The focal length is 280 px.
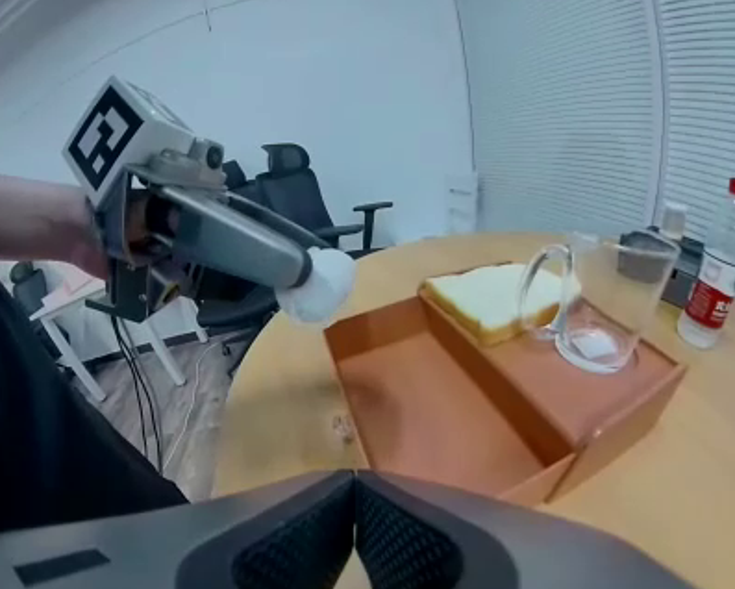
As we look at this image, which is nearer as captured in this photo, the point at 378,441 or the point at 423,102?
the point at 378,441

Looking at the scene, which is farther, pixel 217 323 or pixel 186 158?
pixel 217 323

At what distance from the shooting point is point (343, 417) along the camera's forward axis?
0.225 meters

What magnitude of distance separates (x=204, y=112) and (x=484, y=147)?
1.636 m

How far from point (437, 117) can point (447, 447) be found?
74.20 inches

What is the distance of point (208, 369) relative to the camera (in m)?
1.642

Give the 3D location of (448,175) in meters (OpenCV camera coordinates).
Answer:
(0.525, -0.785, 1.763)

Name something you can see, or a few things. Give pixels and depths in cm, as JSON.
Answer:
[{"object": "box", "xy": [447, 412], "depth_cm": 24.4}, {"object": "roll", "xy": [317, 289], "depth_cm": 15.8}]

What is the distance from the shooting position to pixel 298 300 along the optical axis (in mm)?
157

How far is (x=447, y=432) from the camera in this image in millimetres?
224

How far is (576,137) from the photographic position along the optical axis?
2.729ft

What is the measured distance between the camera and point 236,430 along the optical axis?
0.258 m

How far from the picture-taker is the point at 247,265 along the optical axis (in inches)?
5.73

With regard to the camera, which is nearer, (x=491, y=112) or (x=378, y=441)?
(x=378, y=441)

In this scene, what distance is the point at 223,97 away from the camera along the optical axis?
1.436m

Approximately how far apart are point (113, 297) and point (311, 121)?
68.75 inches

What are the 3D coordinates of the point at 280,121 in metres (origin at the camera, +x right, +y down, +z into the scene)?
(-0.506, -1.047, 1.541)

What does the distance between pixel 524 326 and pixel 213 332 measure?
7.386 feet
